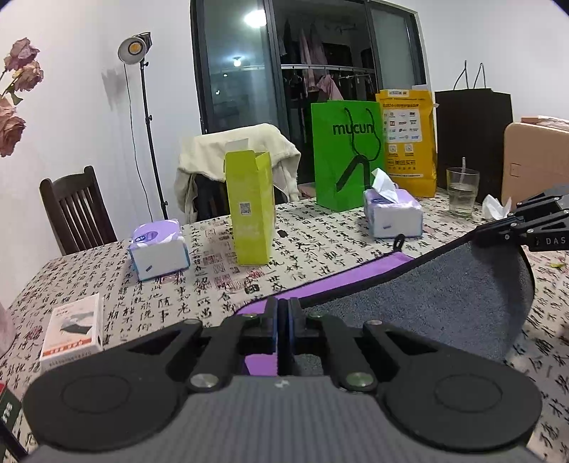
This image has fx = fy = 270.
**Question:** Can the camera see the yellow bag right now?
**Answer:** yes

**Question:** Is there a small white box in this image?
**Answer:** yes

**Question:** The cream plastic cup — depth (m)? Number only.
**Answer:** no cream plastic cup in this image

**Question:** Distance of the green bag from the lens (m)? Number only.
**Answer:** 0.605

